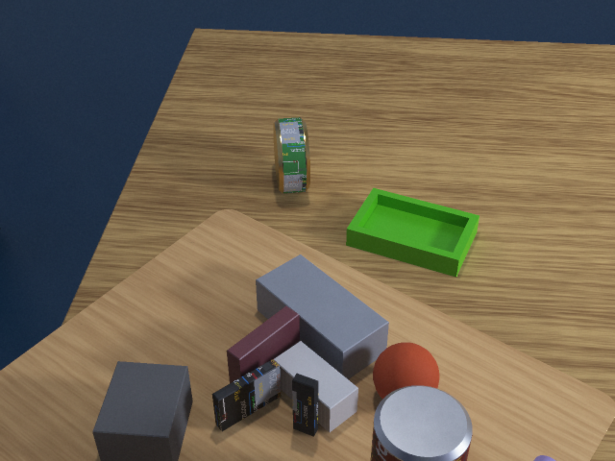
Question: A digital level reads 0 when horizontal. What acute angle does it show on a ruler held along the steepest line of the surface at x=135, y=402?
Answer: approximately 0°

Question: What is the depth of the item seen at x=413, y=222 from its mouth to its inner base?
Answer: approximately 1.5 cm

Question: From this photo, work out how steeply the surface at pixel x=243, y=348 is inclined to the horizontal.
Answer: approximately 1°

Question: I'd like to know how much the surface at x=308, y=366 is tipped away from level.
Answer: approximately 0°

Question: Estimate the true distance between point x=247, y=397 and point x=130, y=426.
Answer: approximately 10.1 cm

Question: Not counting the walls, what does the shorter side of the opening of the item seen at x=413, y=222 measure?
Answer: approximately 6.1 cm

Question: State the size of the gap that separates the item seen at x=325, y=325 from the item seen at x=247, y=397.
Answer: approximately 4.9 cm

